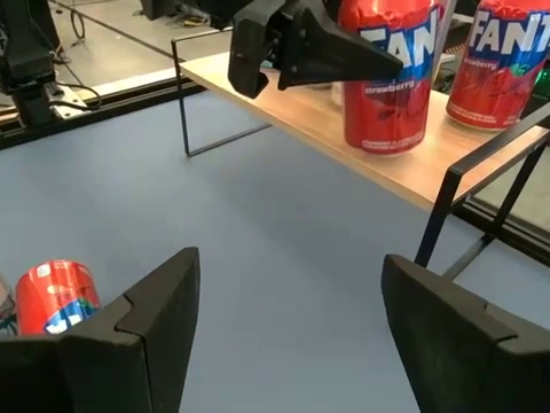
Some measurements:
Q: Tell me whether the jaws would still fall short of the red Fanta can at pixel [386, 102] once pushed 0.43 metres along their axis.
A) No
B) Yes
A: A) No
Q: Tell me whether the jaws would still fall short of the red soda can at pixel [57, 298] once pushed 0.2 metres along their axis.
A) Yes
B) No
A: B) No
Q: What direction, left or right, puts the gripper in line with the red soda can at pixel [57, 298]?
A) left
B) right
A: A) left
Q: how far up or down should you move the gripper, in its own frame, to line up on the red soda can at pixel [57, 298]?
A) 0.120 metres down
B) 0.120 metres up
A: A) 0.120 metres down
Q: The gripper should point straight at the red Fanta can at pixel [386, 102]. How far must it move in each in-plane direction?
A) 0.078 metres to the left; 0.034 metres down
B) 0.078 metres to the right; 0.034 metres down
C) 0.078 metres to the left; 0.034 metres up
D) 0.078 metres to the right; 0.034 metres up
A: D) 0.078 metres to the right; 0.034 metres up
